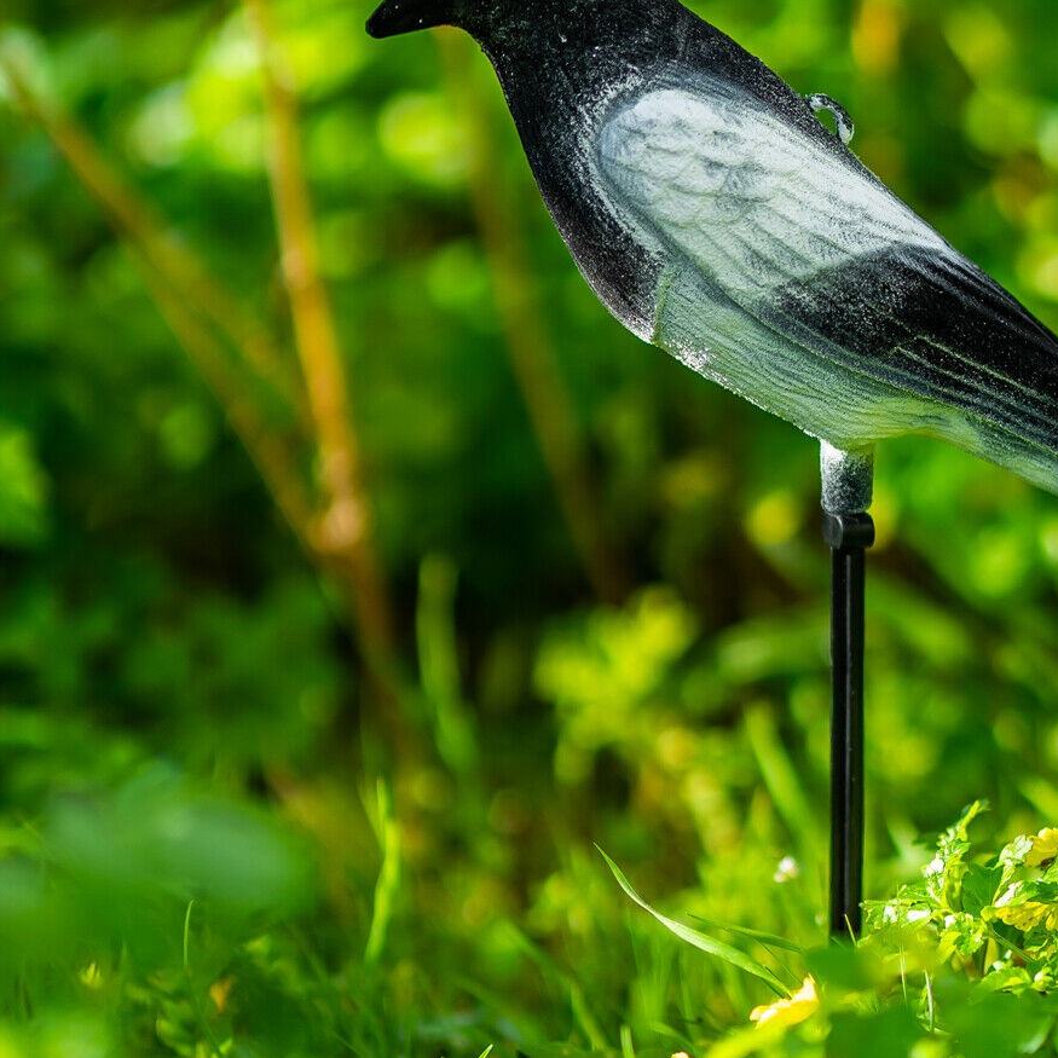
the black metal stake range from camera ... 99.5 cm
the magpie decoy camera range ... 91.2 cm
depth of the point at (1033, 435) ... 94.6 cm
